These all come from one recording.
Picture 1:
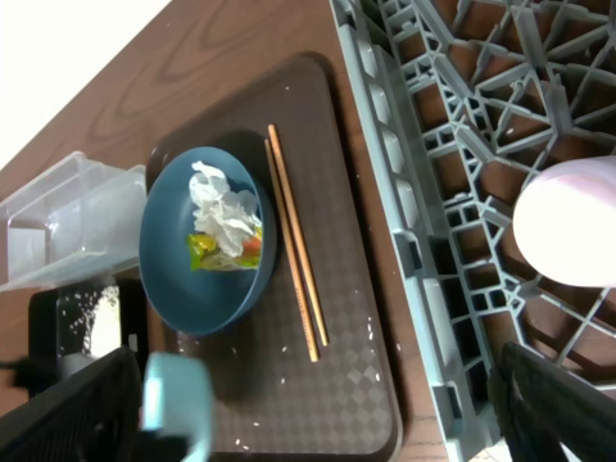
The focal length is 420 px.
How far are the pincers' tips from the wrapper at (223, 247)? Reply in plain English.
Estimated at 13.6 inches.

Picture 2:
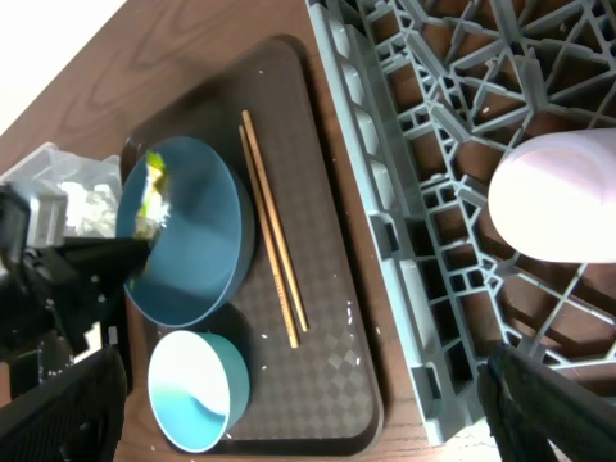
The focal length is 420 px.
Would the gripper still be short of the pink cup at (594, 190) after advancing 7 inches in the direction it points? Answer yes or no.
No

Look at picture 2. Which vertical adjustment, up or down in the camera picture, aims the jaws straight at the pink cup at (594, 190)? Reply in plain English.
Direction: up.

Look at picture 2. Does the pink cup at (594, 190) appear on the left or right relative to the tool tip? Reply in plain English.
Right for the pink cup at (594, 190).

